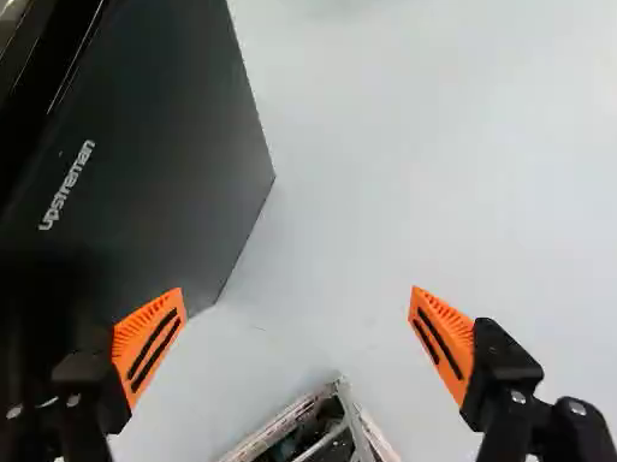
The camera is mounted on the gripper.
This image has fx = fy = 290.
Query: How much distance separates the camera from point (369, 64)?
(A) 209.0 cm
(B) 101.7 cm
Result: (B) 101.7 cm
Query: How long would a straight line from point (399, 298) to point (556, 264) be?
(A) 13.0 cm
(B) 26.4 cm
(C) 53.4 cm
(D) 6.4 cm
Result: (C) 53.4 cm
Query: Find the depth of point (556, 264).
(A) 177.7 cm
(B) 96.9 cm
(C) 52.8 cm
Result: (B) 96.9 cm
